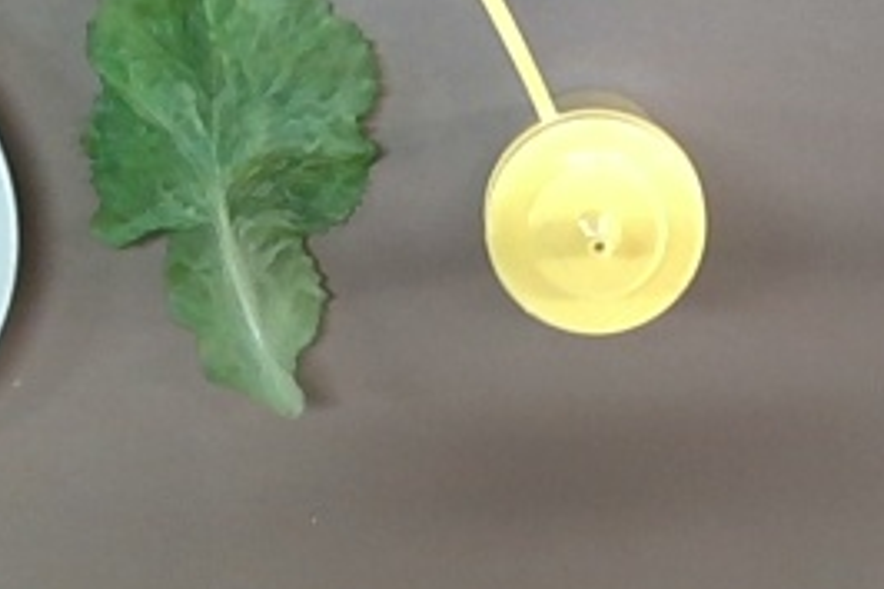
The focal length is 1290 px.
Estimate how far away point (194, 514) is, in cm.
54.6
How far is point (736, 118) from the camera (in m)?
0.518
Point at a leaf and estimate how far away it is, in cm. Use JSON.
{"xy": [224, 144], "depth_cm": 50.1}
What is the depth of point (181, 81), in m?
0.500
